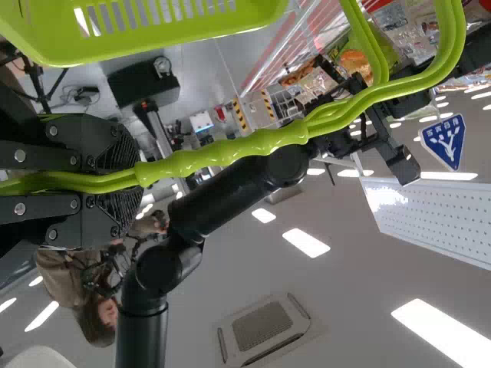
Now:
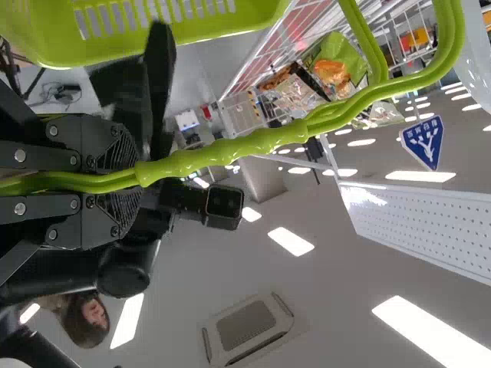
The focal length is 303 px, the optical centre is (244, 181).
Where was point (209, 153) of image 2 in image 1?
moved
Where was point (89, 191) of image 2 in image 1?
on the gripper
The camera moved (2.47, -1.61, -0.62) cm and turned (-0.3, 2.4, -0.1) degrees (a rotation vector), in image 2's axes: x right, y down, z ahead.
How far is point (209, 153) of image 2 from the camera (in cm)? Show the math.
Match in image 1: it moved, so can't triangulate
Depth ≈ 14.5 cm
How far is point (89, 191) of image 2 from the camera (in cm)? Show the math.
Match in image 1: it moves with the camera, so can't triangulate
Depth ≈ 14.1 cm
